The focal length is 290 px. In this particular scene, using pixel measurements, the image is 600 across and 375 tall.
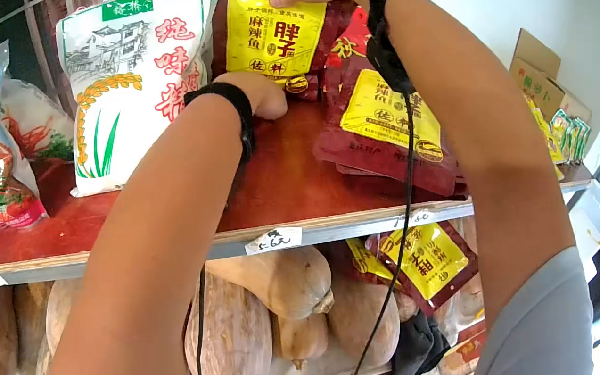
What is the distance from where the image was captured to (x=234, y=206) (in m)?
0.289

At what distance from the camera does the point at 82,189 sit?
0.852 feet

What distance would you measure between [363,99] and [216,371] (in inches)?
17.47

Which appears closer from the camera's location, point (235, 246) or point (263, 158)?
point (235, 246)

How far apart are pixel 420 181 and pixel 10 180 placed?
442 millimetres

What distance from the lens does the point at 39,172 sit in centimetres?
29.7

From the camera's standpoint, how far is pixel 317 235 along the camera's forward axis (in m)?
0.308

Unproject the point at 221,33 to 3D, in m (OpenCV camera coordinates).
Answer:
(-0.102, -0.224, 0.364)

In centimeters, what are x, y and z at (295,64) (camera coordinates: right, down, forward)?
(-0.1, -18.2, 40.0)

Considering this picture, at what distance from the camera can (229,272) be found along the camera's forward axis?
16.16 inches

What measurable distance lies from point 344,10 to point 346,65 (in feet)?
0.372

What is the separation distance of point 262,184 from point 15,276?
1.060 ft

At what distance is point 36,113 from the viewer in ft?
0.730

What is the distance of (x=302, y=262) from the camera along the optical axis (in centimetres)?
39.7

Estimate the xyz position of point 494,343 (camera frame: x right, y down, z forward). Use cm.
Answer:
(14.0, 9.7, 14.5)

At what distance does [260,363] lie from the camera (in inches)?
15.66

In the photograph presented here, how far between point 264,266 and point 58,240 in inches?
10.85

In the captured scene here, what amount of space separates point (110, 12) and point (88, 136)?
16.1 centimetres

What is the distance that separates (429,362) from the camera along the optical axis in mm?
486
